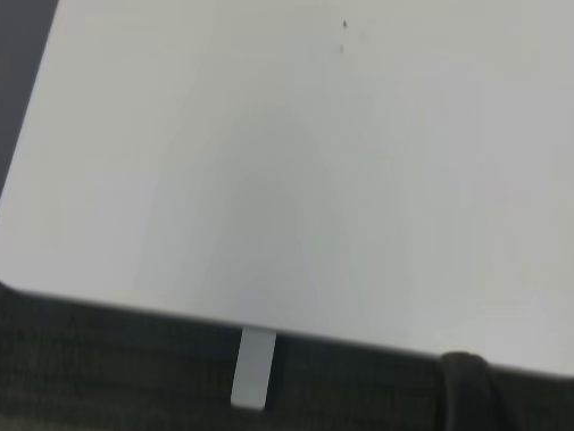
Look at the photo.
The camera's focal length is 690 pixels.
Report the depth value at point 306,54.
A) 196 cm
B) 53 cm
C) 27 cm
D) 102 cm
B) 53 cm
70 cm: is point 185,234 farther than that from the camera?
A) Yes
B) No
B) No
which is nearer, point 226,209 or point 113,321
A) point 113,321
B) point 226,209
B) point 226,209
What is the true 3D distance from point 306,54 to point 317,272?
A) 17 cm
B) 11 cm
A) 17 cm
Distance of point 483,118 from the lens?
A) 50 cm
B) 110 cm
C) 23 cm
A) 50 cm
How far into the scene is point 317,272, counting from the camera?
A) 47 cm
B) 84 cm
C) 149 cm
A) 47 cm
Where along the depth axis is point 287,216, counting from the camera?
A) 6 cm
B) 25 cm
C) 49 cm
D) 13 cm
C) 49 cm
